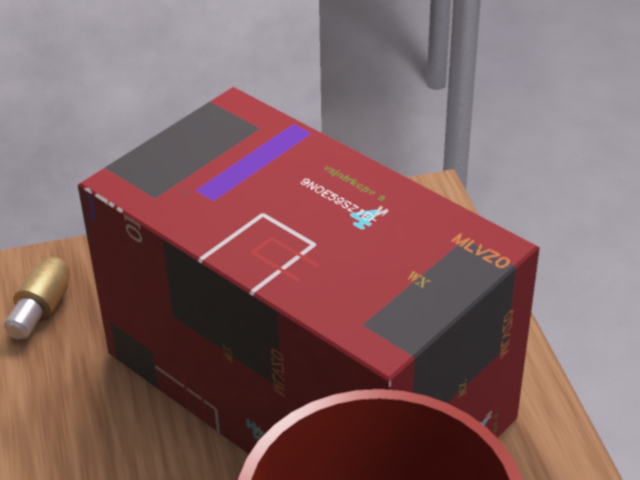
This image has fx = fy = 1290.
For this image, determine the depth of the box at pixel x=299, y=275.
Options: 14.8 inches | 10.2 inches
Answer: 14.8 inches
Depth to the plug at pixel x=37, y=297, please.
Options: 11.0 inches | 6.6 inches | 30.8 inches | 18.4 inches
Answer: 18.4 inches
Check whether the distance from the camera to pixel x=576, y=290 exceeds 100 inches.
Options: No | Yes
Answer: No
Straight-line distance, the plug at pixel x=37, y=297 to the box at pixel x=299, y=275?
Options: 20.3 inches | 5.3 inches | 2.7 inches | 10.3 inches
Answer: 5.3 inches
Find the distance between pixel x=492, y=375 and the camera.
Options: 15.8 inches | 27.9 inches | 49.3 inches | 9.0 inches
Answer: 15.8 inches
